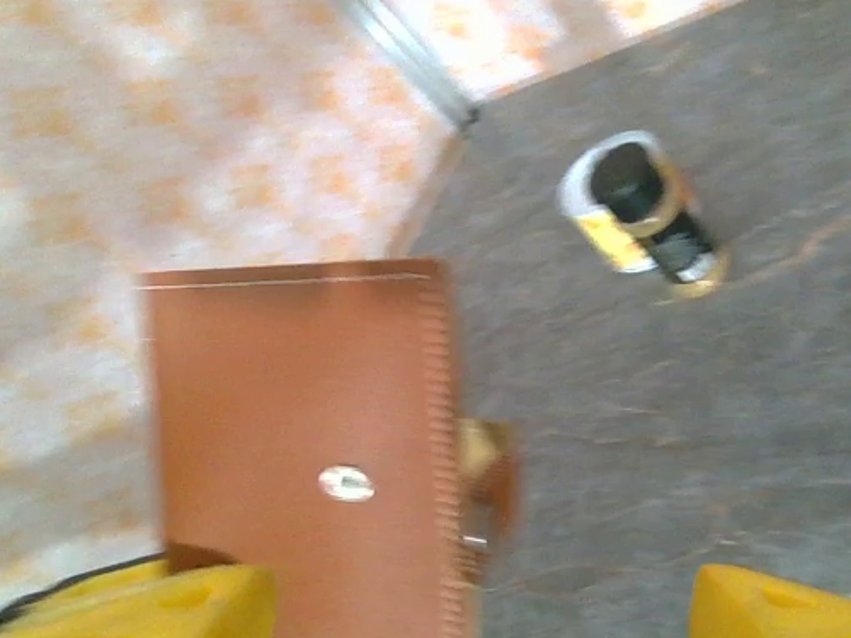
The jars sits 12.1 inches from the gripper's fingertips.
